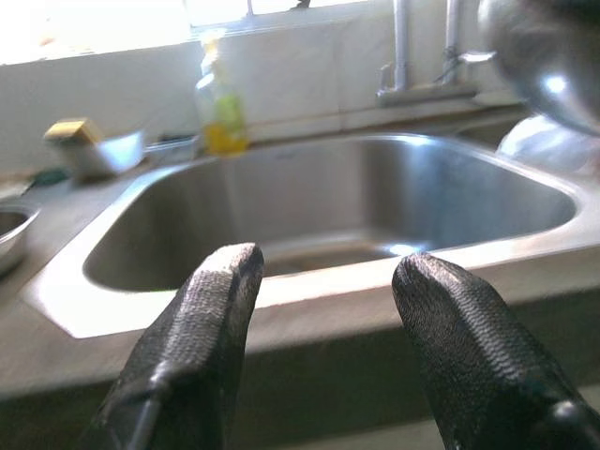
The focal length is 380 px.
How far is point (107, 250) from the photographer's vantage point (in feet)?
1.146

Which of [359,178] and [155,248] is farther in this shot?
[359,178]

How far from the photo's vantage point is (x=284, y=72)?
0.651 m

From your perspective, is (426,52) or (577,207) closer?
(577,207)

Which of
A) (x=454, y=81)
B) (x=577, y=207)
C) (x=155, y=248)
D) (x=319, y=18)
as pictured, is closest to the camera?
(x=577, y=207)

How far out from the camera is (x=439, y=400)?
3.03 inches

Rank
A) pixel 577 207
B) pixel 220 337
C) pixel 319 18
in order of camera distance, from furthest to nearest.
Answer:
pixel 319 18, pixel 577 207, pixel 220 337

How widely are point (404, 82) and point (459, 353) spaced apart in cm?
57.8

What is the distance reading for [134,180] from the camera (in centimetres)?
54.2

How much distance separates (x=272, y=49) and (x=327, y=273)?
1.685ft

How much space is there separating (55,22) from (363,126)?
625 millimetres

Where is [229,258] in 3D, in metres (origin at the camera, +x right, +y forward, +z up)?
(-0.017, 0.088, -0.008)

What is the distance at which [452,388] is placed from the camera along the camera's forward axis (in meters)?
0.070

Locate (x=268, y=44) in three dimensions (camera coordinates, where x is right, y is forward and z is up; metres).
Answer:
(-0.057, 0.632, 0.294)

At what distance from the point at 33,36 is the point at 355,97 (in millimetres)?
645

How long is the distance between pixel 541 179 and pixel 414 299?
0.351m

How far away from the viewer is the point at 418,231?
2.004 feet

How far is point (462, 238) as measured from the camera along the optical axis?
0.515 meters

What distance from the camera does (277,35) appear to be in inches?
24.75

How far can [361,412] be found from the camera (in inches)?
8.21

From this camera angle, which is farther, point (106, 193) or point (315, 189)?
point (315, 189)

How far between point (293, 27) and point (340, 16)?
0.102 meters

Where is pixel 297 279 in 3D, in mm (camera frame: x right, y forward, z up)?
(-3, 235, -35)
